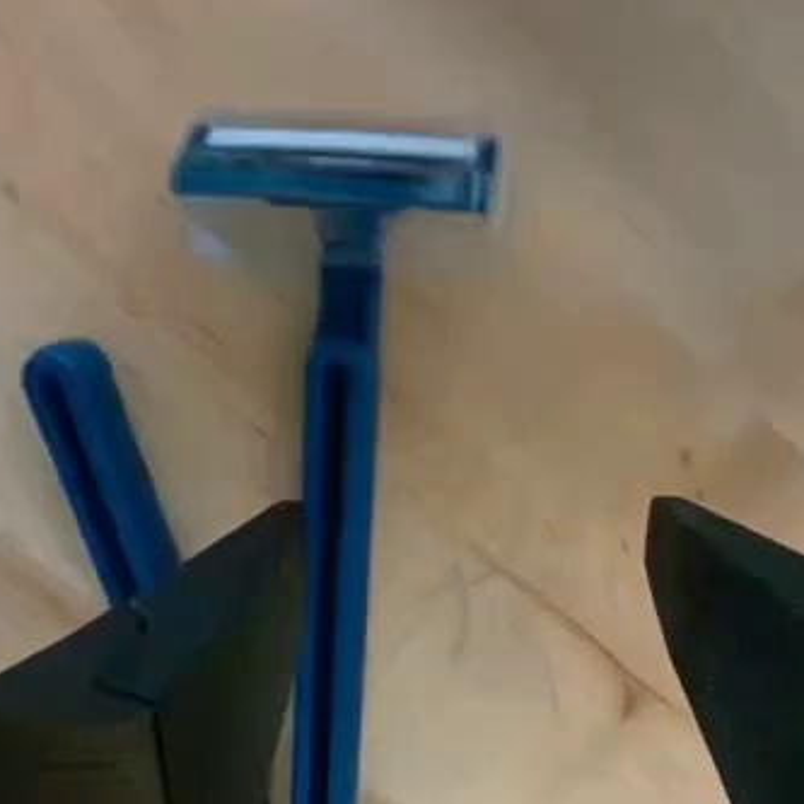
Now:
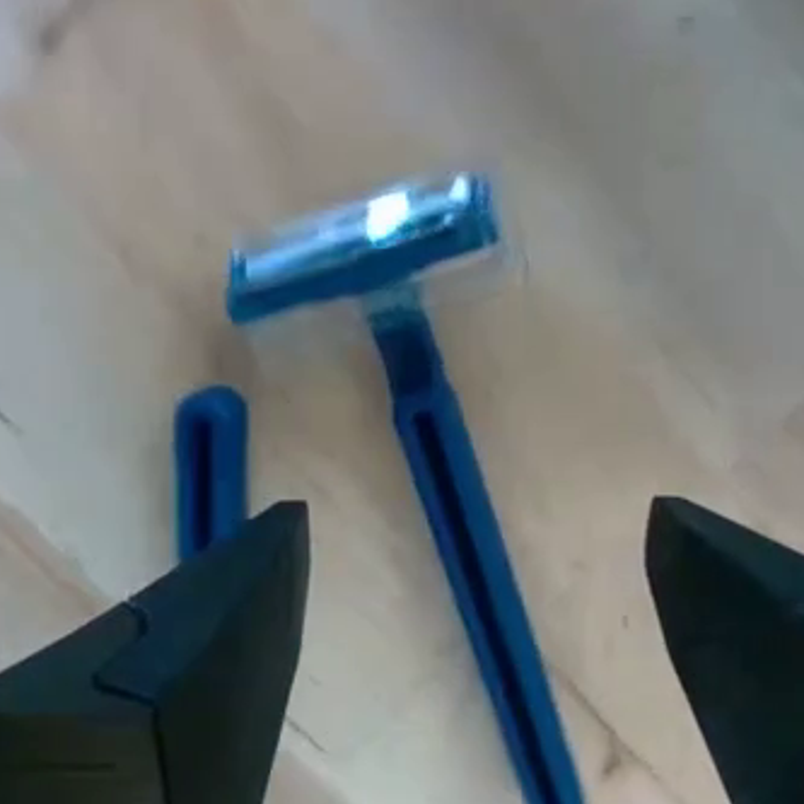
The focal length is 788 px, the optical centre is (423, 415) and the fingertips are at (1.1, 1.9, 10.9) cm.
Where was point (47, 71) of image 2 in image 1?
out of view
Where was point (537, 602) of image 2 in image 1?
[524, 535]
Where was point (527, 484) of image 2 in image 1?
[492, 405]
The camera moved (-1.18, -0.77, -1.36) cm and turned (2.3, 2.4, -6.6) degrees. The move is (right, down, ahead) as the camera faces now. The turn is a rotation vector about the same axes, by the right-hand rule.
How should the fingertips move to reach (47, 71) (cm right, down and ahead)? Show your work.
In image 1: out of view, so can't triangulate
Depth ≈ 11.1 cm
Right of the camera = (x - centre x) · depth / focal length = (47 - 423) · 11.1 / 788 = -5.3 cm
Down from the camera = (y - centre y) · depth / focal length = (71 - 415) · 11.1 / 788 = -4.8 cm
From the fingertips = (right, down, depth) - fingertips = (-5.3, -4.8, 11.1) - (1.1, 1.9, 10.9) = (-6.4, -6.7, 0.2) cm
Between the fingers? no
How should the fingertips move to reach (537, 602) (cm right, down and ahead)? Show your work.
In image 1: (524, 535)
Lens distortion: small
Without the rotation = (524, 535) rotated by (-2.3, -2.4, 6.6) degrees = (475, 576)
Disparity in x = 475 - 537 = -62 px
Pixels from centre = 475 - 423 = 52 px
Depth = (focal length · move right - pixels from centre · move ahead) / disparity = (788 · (-1.18) - 52 · (-1.36)) / (-62) = (-929.84 - (-70.72)) / (-62) = -859.12 / (-62) = 13.9 cm
Right of the camera = (x - centre x) · depth / focal length = (537 - 423) · 13.9 / 788 = 2.0 cm
Down from the camera = (y - centre y) · depth / focal length = (602 - 415) · 13.9 / 788 = 3.3 cm
From the fingertips = (right, down, depth) - fingertips = (2.0, 3.3, 13.9) - (1.1, 1.9, 10.9) = (0.9, 1.4, 3.0) cm
Between the fingers? no
